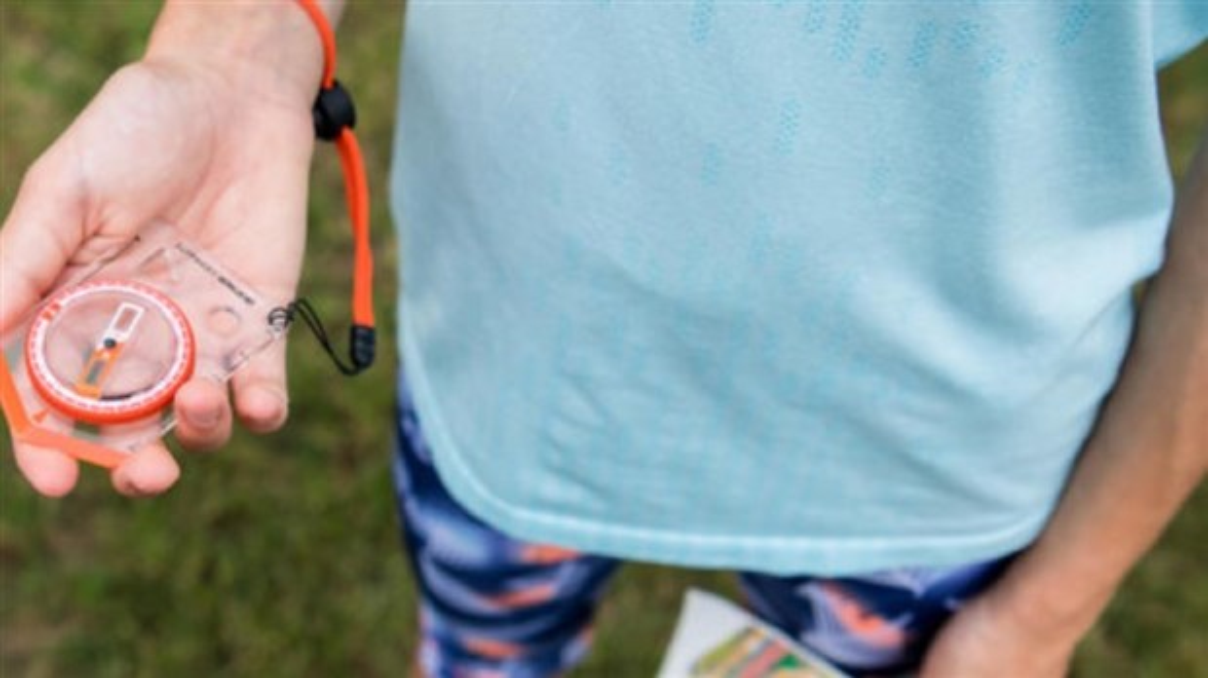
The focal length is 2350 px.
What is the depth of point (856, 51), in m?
0.655
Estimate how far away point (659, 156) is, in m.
0.685
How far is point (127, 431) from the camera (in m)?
0.713
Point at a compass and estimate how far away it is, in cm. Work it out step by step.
Position in the image: (110, 351)
Endpoints: (26, 357), (195, 345)
Apparent size = sqrt((195 - 26)**2 + (357 - 345)**2) = 169 px
Physical size ~ 5.2 cm
Distance from the camera = focal length * physical size / apparent size = 2350 * 5.2 / 169 = 72.3 cm
